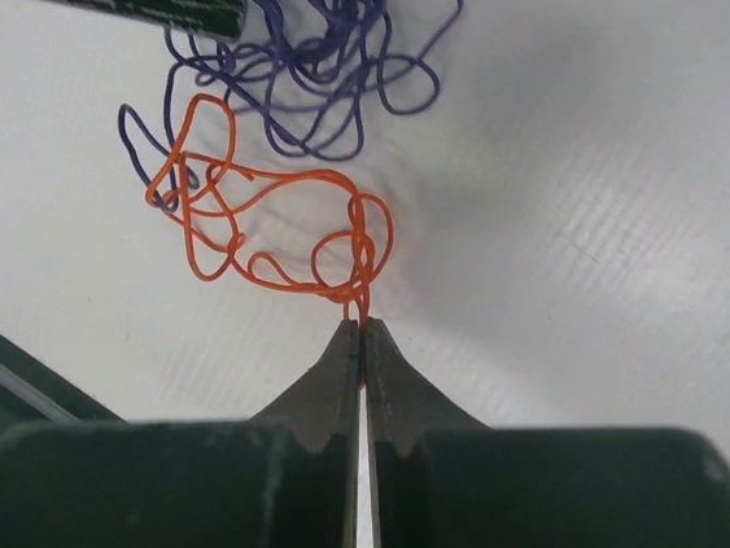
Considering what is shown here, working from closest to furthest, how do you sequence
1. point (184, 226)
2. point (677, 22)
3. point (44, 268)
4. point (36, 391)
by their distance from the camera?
point (677, 22) → point (184, 226) → point (44, 268) → point (36, 391)

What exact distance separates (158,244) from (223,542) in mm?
198

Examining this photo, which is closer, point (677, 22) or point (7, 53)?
point (677, 22)

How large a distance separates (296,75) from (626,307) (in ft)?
0.454

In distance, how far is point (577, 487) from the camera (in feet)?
0.101

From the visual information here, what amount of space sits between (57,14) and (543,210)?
0.199 m

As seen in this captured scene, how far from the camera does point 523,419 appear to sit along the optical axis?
0.187 m

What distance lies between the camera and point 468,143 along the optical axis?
0.168 m

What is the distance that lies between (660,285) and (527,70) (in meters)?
0.082

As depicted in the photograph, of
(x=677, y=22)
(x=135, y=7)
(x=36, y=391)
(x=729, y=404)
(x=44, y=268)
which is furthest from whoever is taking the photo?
(x=36, y=391)

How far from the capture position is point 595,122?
157 millimetres

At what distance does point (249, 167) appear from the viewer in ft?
0.626

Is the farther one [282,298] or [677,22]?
[282,298]

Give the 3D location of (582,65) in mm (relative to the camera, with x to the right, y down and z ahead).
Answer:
(67, -64, 154)

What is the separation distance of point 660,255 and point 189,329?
0.595ft

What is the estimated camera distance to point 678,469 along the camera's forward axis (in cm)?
3.2

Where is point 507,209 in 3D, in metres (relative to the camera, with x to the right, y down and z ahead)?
(0.048, -0.022, 0.170)

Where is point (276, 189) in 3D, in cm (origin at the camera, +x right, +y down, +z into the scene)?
(-3.3, -3.2, 19.0)

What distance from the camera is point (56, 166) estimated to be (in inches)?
8.42

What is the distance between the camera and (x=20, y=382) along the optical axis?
253 mm

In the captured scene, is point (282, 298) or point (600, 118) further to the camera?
point (282, 298)

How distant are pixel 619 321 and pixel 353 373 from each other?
0.368 feet

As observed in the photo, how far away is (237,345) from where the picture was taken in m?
0.212
